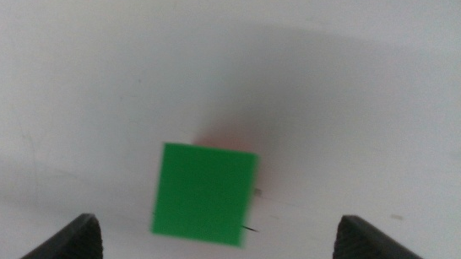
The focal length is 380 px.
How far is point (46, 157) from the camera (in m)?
0.313
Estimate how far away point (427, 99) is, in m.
0.290
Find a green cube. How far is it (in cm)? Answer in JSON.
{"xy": [204, 191], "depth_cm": 20.9}
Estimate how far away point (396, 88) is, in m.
0.292
